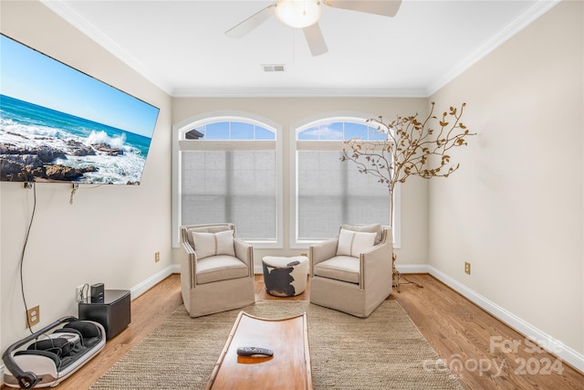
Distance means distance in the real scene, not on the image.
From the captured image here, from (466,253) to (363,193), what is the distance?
1516 millimetres

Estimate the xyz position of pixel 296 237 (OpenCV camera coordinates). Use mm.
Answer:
(59, 603, 4312)

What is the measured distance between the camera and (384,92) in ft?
13.8

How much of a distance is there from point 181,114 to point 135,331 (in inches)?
113

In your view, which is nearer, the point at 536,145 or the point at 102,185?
the point at 536,145

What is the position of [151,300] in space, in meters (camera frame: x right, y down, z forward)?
(-1.54, 1.16, 3.28)

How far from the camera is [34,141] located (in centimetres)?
193

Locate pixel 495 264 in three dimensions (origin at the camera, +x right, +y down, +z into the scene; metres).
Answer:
(1.95, 0.67, 2.88)

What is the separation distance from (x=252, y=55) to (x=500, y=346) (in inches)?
136

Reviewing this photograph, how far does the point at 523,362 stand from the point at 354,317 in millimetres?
1268

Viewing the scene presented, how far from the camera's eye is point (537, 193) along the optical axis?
7.80 ft

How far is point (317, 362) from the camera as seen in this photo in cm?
211

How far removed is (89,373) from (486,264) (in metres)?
3.49

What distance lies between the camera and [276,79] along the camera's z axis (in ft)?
12.5

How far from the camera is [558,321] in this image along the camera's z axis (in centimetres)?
220

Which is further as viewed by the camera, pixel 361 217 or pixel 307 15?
pixel 361 217

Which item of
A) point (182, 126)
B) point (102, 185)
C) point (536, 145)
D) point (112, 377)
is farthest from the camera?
point (182, 126)

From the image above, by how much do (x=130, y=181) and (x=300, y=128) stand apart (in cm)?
234

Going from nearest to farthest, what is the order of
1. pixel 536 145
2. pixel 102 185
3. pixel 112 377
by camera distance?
1. pixel 112 377
2. pixel 536 145
3. pixel 102 185

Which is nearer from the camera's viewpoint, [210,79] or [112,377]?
[112,377]

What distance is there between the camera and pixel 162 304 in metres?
3.18

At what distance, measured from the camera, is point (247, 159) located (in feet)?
14.3

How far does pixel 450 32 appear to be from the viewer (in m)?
2.73
